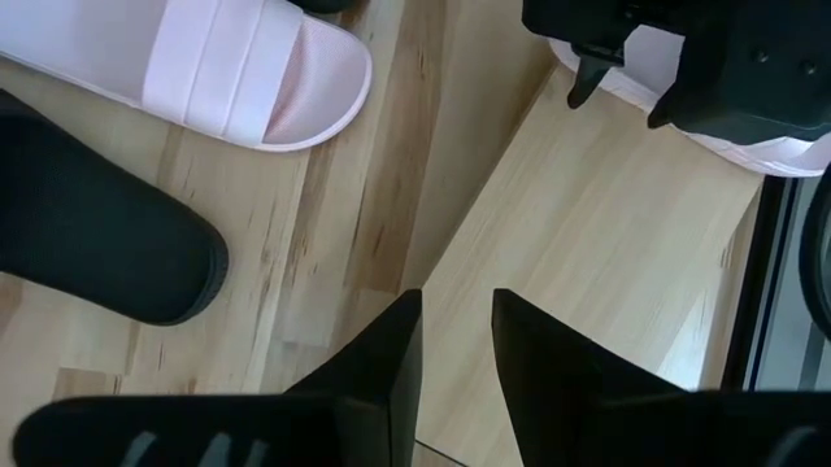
Operator: If the black slide at pixel (101, 239) is pushed straight away from the pink slide at pixel (235, 66), which way does the black slide at pixel (101, 239) slide in the image, left or right?
Robot: Left.
Operator: If the arm adds an item to the right end of the row formed by the pink slide at pixel (235, 66) and the black slide at pixel (101, 239), which one does it go next to, the pink slide at pixel (235, 66) or the black slide at pixel (101, 239)?
Robot: The pink slide.
Operator: Sorting the pink slide at pixel (235, 66) and the black slide at pixel (101, 239) by pixel row counted from the top, largest first, which ends up first in the list: the black slide at pixel (101, 239) or the pink slide at pixel (235, 66)?
Robot: The black slide.
